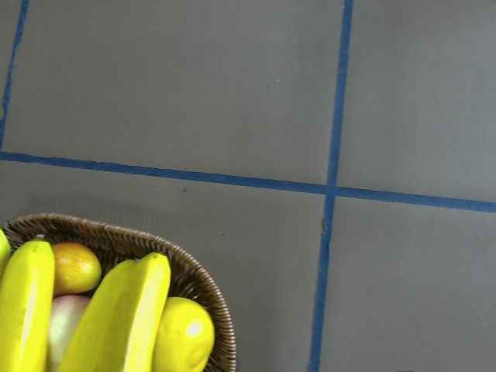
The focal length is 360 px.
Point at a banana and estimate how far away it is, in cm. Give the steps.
Position in the image: (129, 342)
Edge pixels: (114, 308), (159, 322)
Apparent span = sqrt((159 - 114)**2 + (322 - 308)**2) = 47 px
Actual span ~ 4.1 cm
Distance from the camera = focal length * actual span / apparent span = 360 * 4.1 / 47 = 31.4 cm
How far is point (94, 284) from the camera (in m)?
0.36
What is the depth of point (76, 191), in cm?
41.7
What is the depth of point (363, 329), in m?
0.36
